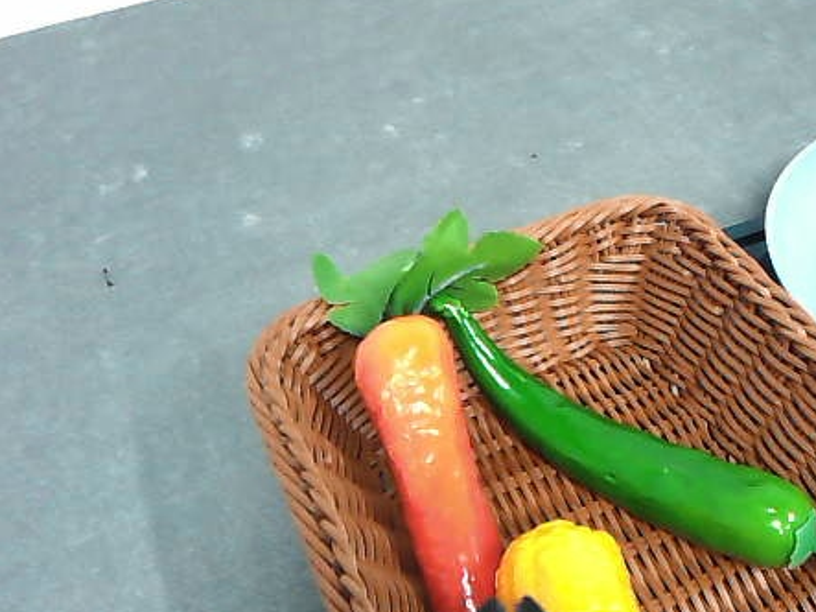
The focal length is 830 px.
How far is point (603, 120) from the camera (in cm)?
50.3
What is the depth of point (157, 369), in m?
0.40
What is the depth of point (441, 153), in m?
0.49
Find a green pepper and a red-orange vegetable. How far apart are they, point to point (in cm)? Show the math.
Green pepper: pixel (745, 511), depth: about 28.5 cm
Red-orange vegetable: pixel (406, 371), depth: about 29.8 cm
Gap in the image plane: about 12.7 cm
Depth gap = 29.8 - 28.5 = 1.3 cm
Straight-line distance = sqrt(gap in the image plane^2 + depth gap^2) = sqrt(12.7^2 + 1.3^2) = 12.8 cm
